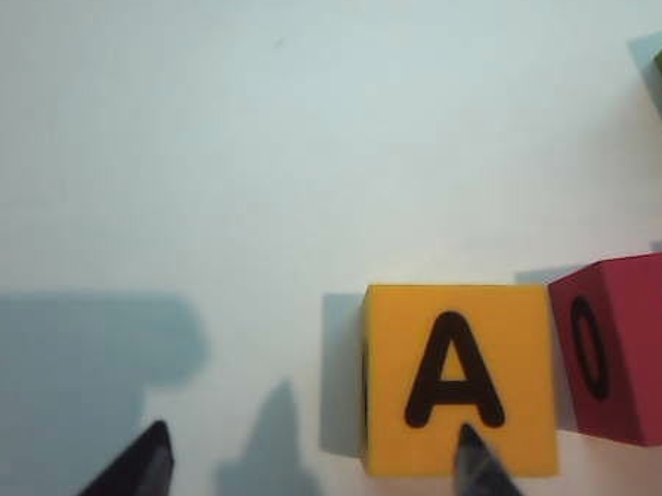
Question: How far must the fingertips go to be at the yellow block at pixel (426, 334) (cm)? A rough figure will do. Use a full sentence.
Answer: The Euclidean distance from the gripper fingertips to the yellow block at pixel (426, 334) is 9 centimetres.

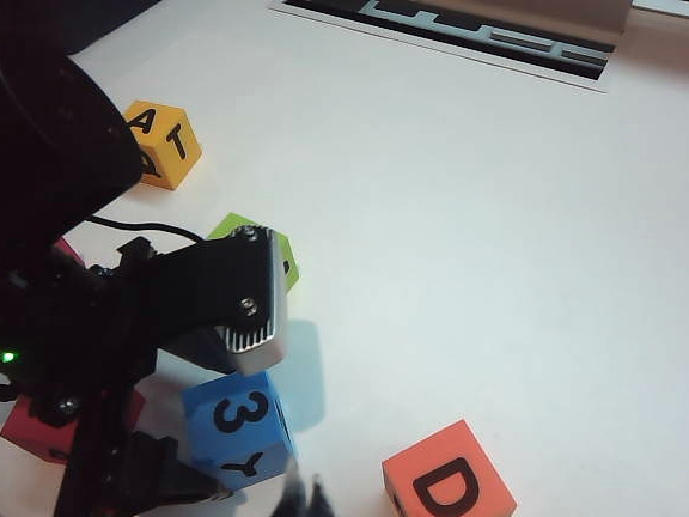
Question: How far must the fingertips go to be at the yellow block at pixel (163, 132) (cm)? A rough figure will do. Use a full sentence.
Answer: The Euclidean distance from the gripper fingertips to the yellow block at pixel (163, 132) is 43 centimetres.

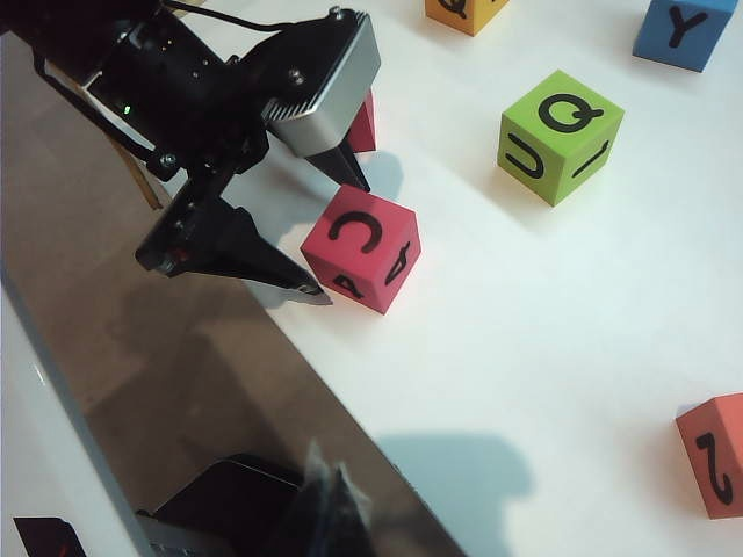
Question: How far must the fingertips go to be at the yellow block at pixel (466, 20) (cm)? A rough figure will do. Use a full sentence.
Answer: The Euclidean distance from the gripper fingertips to the yellow block at pixel (466, 20) is 41 centimetres.

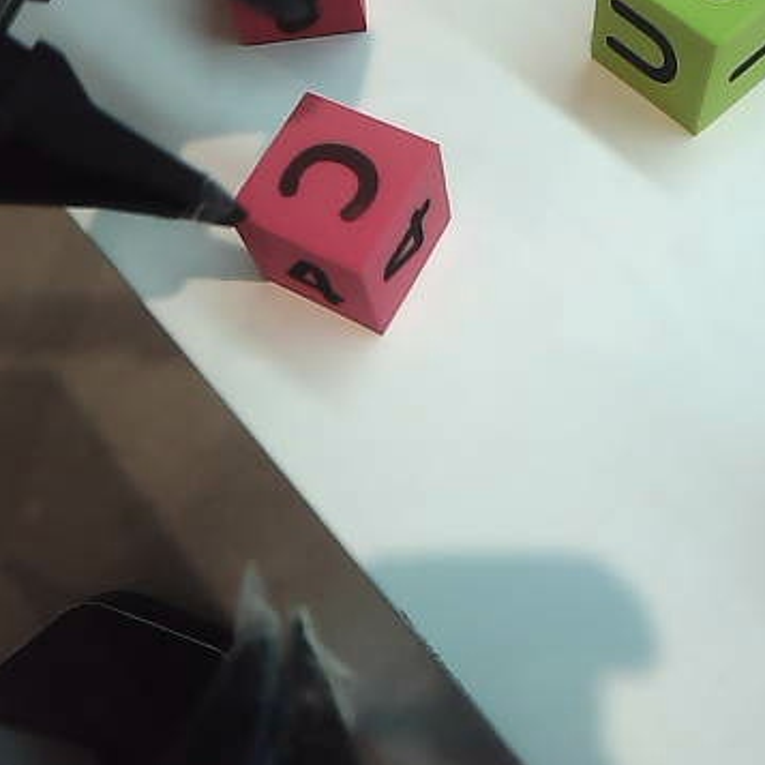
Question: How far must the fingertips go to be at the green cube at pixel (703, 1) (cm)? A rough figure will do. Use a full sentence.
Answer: The Euclidean distance from the gripper fingertips to the green cube at pixel (703, 1) is 28 centimetres.

